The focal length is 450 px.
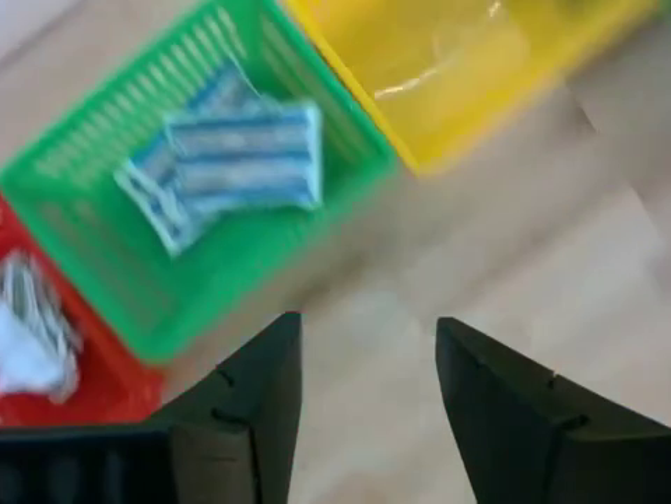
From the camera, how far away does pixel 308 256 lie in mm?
267

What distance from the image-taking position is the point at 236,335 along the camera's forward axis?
10.55 inches

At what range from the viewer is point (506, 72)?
26.4cm

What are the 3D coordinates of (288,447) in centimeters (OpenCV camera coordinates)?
(-0.9, 3.8, 8.7)

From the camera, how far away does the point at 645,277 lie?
280 mm

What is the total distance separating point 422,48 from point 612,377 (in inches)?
9.21

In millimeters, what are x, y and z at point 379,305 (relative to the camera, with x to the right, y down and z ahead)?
(26, 32, 272)

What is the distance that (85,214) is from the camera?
238 mm

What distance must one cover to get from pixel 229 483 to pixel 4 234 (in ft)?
0.866

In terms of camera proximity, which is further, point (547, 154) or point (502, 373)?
point (547, 154)

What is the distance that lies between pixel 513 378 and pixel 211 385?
4.8 centimetres

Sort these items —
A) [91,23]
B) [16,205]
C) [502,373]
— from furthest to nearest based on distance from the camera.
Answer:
[91,23]
[16,205]
[502,373]

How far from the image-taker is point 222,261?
26.0cm

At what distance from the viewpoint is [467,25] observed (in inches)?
10.30

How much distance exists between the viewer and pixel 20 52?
0.250m

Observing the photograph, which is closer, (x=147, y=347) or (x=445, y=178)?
(x=147, y=347)

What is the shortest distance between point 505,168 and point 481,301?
0.266 ft
